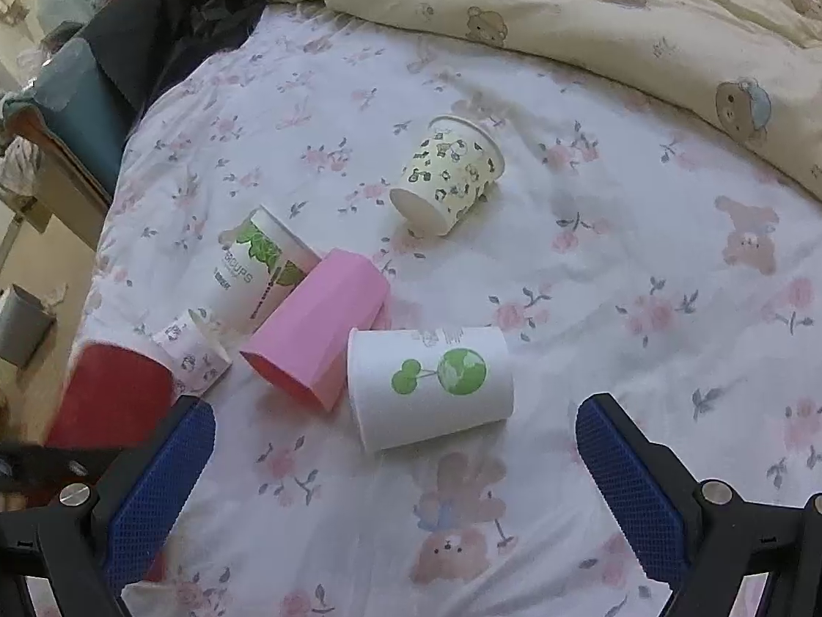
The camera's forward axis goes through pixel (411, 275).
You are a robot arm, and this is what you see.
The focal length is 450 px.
- Assuming the axes x right, y up, z backward, what is the location of the green globe in metres relative to the camera?
= [0.034, -0.050, -0.217]
